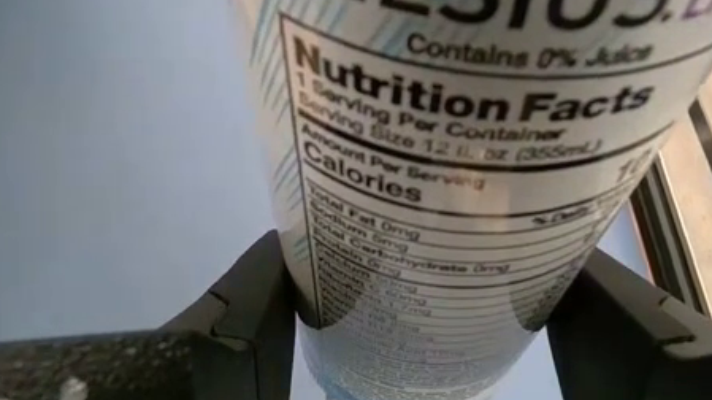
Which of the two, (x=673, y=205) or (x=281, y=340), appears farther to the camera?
(x=673, y=205)

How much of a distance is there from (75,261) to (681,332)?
26.6 cm

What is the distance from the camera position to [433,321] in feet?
0.246

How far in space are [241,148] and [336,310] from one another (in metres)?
0.235

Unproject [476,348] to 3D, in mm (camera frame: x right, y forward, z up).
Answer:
(19, 82, -23)

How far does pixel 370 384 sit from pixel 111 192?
0.226m

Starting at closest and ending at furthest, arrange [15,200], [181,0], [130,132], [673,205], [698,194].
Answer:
1. [15,200]
2. [130,132]
3. [181,0]
4. [673,205]
5. [698,194]

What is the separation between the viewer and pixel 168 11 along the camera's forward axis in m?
0.317

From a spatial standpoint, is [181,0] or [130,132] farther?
[181,0]

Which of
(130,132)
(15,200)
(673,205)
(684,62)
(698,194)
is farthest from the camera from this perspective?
(698,194)

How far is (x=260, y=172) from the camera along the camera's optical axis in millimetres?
301

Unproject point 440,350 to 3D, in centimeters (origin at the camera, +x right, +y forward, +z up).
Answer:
(1.3, 8.1, -2.3)

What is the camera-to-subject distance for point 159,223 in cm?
27.7

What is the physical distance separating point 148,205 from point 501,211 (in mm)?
254

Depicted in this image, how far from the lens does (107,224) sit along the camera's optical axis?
0.883ft

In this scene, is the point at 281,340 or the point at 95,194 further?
the point at 95,194

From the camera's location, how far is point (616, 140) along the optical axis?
5.1 centimetres

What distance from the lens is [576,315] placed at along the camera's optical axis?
85mm

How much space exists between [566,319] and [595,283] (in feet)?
0.035

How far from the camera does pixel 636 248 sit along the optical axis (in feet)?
1.177

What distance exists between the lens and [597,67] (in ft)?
0.140

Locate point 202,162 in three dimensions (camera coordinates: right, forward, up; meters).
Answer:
(-0.087, 0.293, 0.021)

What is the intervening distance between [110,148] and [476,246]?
266 millimetres
